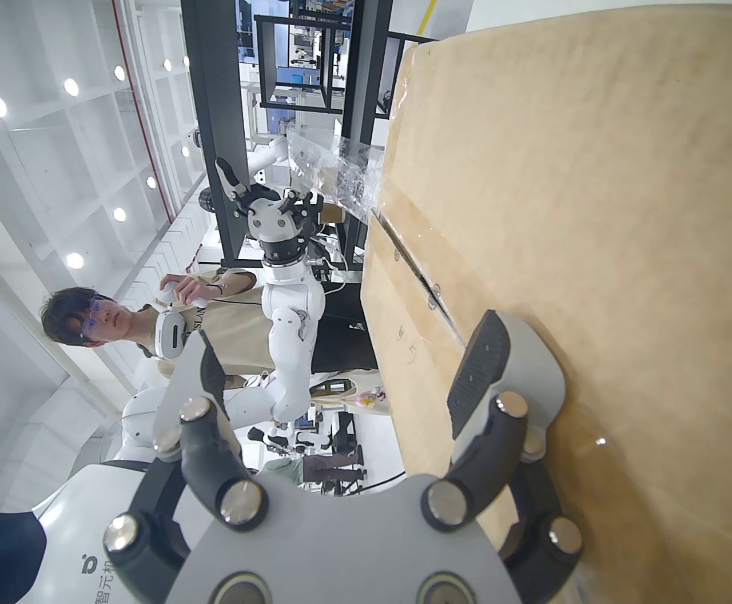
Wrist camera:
Need depth of point (478, 485) from the camera. Use a full sentence.
The camera is separated from point (478, 485) by 6.1 cm.
What depth would a depth sensor at the camera report for point (514, 131)? Use a full sentence.
In camera coordinates, point (514, 131) has a depth of 9.7 cm.
Relative to the camera, is point (286, 256) farther off than point (589, 486)? Answer yes or no.
yes
Can you tell me whether point (646, 83) or point (518, 10) is closer to the camera? Use a full sentence.
Of point (646, 83) and point (518, 10), the one in front from the camera's view is point (646, 83).
